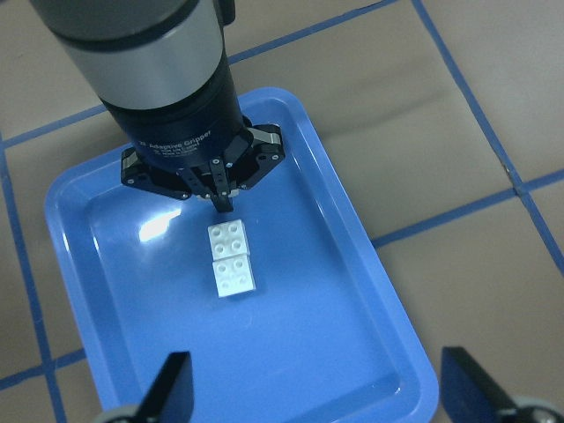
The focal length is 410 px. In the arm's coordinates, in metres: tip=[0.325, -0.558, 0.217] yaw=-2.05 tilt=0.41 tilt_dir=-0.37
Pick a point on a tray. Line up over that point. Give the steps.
Tray: pixel (320, 345)
Where the gripper would land: (311, 345)
Offset right in the picture ≈ 0.008 m
Offset up in the picture ≈ 0.000 m
Picture right, in the arm's axes = (cos(yaw), sin(yaw)) = (cos(-2.05), sin(-2.05)) = (-0.461, -0.887)
Picture up, in the arm's axes = (-sin(yaw), cos(yaw)) = (0.887, -0.461)
Move = offset right × picture right + offset up × picture up = 0.008 × (-0.461, -0.887) + 0.000 × (0.887, -0.461) = (-0.004, -0.007) m
Goal = tip + move = (0.325, -0.558) + (-0.004, -0.007) = (0.321, -0.565) m
Length of the move = √((-0.004)² + (-0.007)²) = 0.008 m
Already lined up (within 0.02 m)? 0.008 < 0.02, so yes
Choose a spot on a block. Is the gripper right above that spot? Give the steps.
Block: pixel (232, 270)
Where the gripper would land: (311, 345)
Offset right in the picture ≈ -0.069 m
Offset up in the picture ≈ 0.066 m
Picture right, in the arm's axes = (cos(yaw), sin(yaw)) = (cos(-2.05), sin(-2.05)) = (-0.461, -0.887)
Picture up, in the arm's axes = (-sin(yaw), cos(yaw)) = (0.887, -0.461)
Move = offset right × picture right + offset up × picture up = -0.069 × (-0.461, -0.887) + 0.066 × (0.887, -0.461) = (0.090, 0.031) m
Goal = tip + move = (0.325, -0.558) + (0.090, 0.031) = (0.415, -0.527) m
Length of the move = √(0.090² + 0.031²) = 0.095 m
Lined up (within 0.02 m)? 0.095 ≥ 0.02, so no
